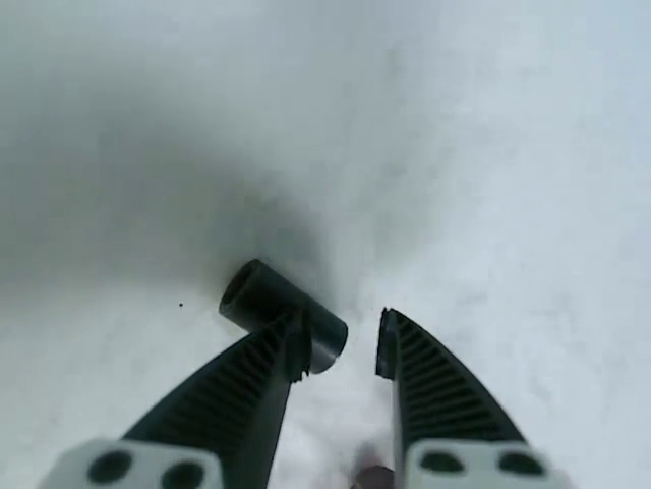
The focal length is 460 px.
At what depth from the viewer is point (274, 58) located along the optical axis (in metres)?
0.130

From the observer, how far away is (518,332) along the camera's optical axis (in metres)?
0.172

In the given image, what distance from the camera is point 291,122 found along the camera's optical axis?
0.134m

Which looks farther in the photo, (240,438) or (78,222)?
(78,222)

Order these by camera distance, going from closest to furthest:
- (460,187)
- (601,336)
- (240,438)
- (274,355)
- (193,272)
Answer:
(240,438) < (274,355) < (193,272) < (460,187) < (601,336)

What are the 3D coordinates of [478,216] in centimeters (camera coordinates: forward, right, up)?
(15.9, 4.9, 1.0)

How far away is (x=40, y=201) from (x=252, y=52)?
0.221ft

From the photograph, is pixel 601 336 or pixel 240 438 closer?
pixel 240 438

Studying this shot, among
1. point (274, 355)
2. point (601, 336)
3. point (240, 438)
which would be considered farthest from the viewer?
point (601, 336)

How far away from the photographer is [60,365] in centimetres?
12.2

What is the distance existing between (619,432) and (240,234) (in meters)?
0.182

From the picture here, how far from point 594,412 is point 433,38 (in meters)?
0.161

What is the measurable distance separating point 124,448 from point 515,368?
0.467ft

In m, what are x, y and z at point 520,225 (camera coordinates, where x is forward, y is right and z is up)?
(0.166, 0.066, 0.007)

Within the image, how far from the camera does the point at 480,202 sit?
0.159m

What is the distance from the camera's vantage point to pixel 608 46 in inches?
6.55

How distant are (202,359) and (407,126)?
0.310ft

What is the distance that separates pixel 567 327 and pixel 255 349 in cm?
13.1

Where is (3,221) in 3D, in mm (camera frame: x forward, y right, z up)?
(113, -82, 6)

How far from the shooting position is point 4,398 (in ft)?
0.388

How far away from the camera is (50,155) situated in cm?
11.5

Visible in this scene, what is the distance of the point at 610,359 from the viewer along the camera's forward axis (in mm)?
191
